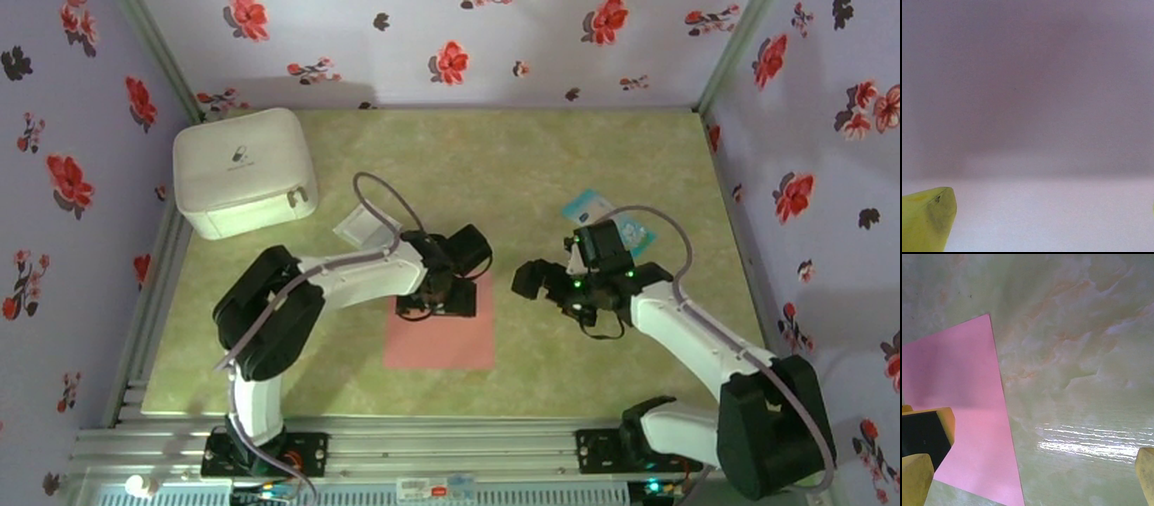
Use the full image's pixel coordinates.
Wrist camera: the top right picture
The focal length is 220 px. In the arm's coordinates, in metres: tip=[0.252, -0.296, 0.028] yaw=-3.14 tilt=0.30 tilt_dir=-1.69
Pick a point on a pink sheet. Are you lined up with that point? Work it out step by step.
Pink sheet: at (1052, 93)
Going straight down, the gripper lands at: (1053, 168)
Error right in the image ≈ -0.001 m
Error up in the image ≈ 0.038 m
Image right, in the arm's axes = (cos(yaw), sin(yaw)) = (cos(-3.14), sin(-3.14)) = (-1.000, -0.002)
Image up, in the arm's axes = (-sin(yaw), cos(yaw)) = (0.002, -1.000)
Move = error right × image right + error up × image up = -0.001 × (-1.000, -0.002) + 0.038 × (0.002, -1.000) = (0.001, -0.038) m
Target = tip + move = (0.252, -0.296) + (0.001, -0.038) = (0.253, -0.334) m
Distance to move = √(0.001² + (-0.038)²) = 0.038 m
Lined up (within 0.02 m)? 0.038 ≥ 0.02, so no
